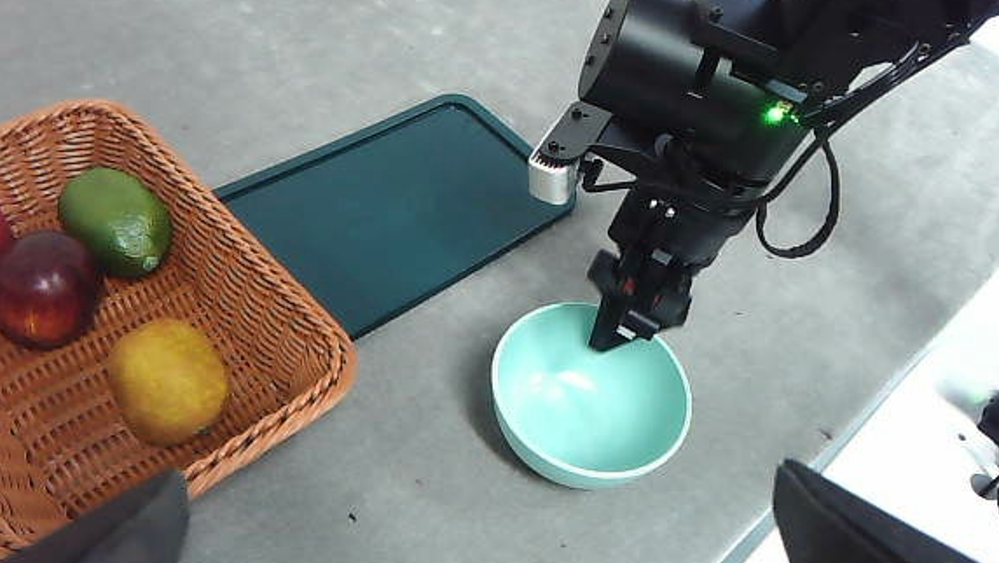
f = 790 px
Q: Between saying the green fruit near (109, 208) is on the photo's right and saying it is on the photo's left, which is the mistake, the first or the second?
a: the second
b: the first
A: b: the first
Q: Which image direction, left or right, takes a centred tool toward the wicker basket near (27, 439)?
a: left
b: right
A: a: left
